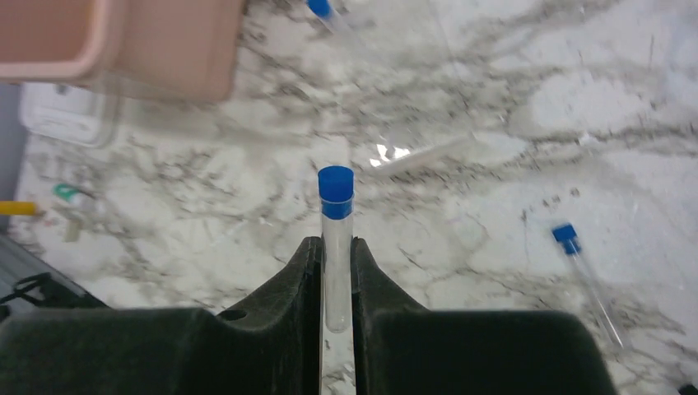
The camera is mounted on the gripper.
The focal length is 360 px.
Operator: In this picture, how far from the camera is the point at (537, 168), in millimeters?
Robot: 251 millimeters
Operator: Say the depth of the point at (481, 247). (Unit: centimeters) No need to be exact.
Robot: 27 centimeters
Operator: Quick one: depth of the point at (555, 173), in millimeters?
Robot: 247 millimeters
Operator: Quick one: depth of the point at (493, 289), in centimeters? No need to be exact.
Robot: 26 centimeters
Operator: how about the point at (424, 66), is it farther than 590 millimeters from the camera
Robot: no
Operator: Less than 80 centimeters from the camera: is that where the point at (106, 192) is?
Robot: yes
